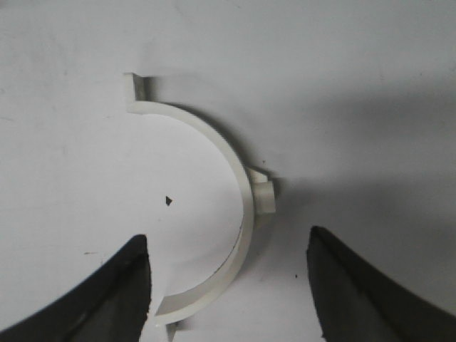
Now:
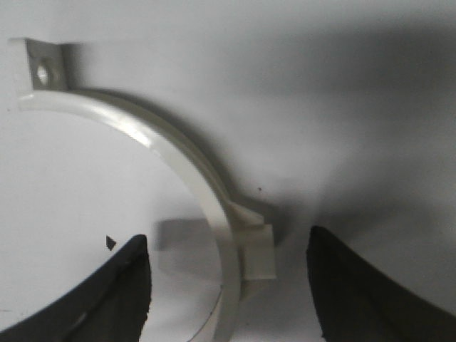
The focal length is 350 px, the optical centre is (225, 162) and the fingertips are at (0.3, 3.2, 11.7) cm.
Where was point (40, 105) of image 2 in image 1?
[140, 109]
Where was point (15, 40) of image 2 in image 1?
[126, 74]
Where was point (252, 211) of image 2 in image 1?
[260, 173]
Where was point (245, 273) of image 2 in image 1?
[256, 210]
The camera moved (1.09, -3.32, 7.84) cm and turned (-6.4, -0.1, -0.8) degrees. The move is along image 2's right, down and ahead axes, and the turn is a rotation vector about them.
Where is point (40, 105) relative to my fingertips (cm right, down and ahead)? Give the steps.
Same point in image 1: (140, 109)
Lens distortion: small
Corrected for the turn = (140, 109) rotated by (6.4, 0.1, 0.8) degrees = (140, 67)
Disparity in x = 140 - 40 = 100 px
Pixels from centre = 140 - 225 = -85 px
Depth = (focal length * move right - pixels from centre * move ahead) / disparity = (350 * 1.09 - (-85) * 7.84) / 100 = (381.5 - (-666.4)) / 100 = 1047.9 / 100 = 10.5 cm
Right of the camera = (x - centre x) * depth / focal length = (40 - 225) * 10.5 / 350 = -5.5 cm
Down from the camera = (y - centre y) * depth / focal length = (105 - 162) * 10.5 / 350 = -1.7 cm
Offset = (right, down, depth) - fingertips = (-5.5, -1.7, 10.5) - (0.3, 3.2, 11.7) = (-5.8, -4.9, -1.2) cm
Between the fingers? no
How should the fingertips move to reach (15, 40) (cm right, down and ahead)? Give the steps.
Same point in image 1: (126, 74)
Lens distortion: small
Corrected for the turn = (126, 74) rotated by (6.4, 0.1, 0.8) degrees = (125, 30)
Disparity in x = 125 - 15 = 110 px
Pixels from centre = 125 - 225 = -100 px
Depth = (focal length * move right - pixels from centre * move ahead) / disparity = (350 * 1.09 - (-100) * 7.84) / 110 = (381.5 - (-784)) / 110 = 1165.5 / 110 = 10.6 cm
Right of the camera = (x - centre x) * depth / focal length = (15 - 225) * 10.6 / 350 = -6.4 cm
Down from the camera = (y - centre y) * depth / focal length = (40 - 162) * 10.6 / 350 = -3.7 cm
Offset = (right, down, depth) - fingertips = (-6.4, -3.7, 10.6) - (0.3, 3.2, 11.7) = (-6.7, -6.9, -1.1) cm
Between the fingers? no
